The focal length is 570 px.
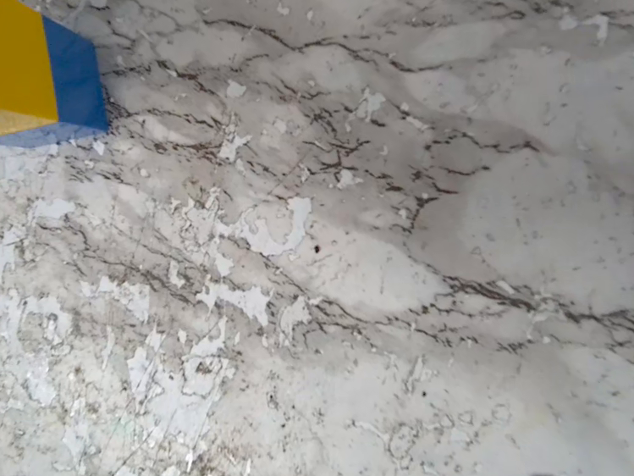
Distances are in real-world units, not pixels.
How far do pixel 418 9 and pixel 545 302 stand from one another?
0.338 feet

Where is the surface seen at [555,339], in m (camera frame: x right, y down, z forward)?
(0.080, 0.031, 0.205)

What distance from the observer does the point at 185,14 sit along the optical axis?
198 millimetres

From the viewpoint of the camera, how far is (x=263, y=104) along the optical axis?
20.1 cm

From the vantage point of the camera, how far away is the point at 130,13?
0.199 meters

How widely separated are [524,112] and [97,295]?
0.164 meters

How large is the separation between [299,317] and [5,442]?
12.3 cm

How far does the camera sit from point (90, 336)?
8.26 inches

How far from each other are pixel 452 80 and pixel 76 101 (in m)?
0.128

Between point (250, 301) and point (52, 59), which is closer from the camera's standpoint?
point (52, 59)

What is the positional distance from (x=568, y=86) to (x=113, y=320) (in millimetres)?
178

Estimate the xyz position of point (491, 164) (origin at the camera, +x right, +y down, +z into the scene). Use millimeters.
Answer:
(59, -24, 201)

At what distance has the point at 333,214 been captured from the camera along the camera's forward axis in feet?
0.667

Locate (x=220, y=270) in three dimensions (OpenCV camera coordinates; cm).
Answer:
(-3.6, 1.0, 20.6)

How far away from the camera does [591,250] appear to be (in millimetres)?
202

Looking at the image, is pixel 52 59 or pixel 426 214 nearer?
pixel 52 59

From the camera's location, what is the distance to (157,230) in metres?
0.206

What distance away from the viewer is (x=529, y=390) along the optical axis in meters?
0.207

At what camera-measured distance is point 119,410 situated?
0.212 metres

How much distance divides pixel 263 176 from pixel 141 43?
64 mm
